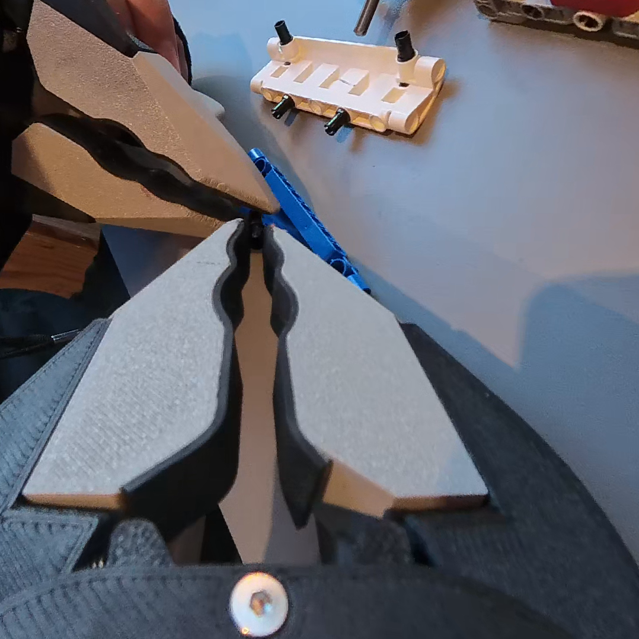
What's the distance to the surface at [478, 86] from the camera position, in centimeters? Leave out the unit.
15

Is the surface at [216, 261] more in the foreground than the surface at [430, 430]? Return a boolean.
False

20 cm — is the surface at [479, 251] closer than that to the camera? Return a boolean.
True

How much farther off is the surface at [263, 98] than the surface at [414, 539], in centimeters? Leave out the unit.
15

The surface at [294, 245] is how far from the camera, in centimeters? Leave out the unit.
12

